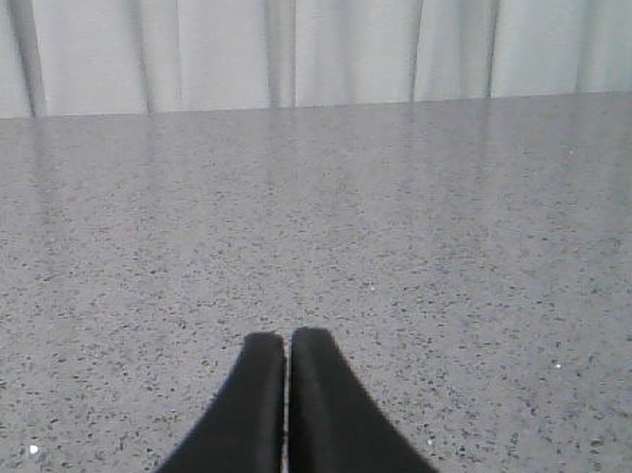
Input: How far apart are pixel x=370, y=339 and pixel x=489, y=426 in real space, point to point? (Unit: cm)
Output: 7.4 cm
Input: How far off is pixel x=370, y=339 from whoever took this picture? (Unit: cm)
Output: 34.4 cm
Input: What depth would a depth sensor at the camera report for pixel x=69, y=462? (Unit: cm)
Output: 26.6 cm
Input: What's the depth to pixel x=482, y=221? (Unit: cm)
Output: 47.3 cm
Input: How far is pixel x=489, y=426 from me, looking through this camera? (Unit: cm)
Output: 28.9 cm
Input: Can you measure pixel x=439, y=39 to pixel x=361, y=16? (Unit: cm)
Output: 8.6 cm
